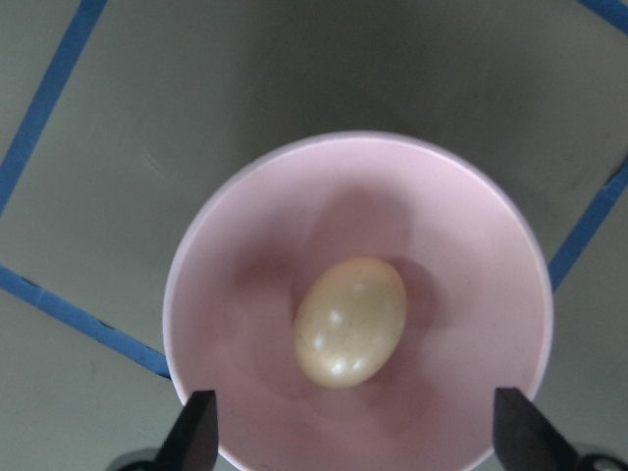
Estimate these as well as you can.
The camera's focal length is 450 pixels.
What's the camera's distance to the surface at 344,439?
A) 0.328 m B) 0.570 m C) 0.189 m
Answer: C
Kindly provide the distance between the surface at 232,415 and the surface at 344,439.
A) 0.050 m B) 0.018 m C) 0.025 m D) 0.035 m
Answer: A
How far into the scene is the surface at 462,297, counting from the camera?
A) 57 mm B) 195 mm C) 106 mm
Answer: B
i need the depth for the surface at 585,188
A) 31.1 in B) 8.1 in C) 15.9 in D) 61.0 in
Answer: B
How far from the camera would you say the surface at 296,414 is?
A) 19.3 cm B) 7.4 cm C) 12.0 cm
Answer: A
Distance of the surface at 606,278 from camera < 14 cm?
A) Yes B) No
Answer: B
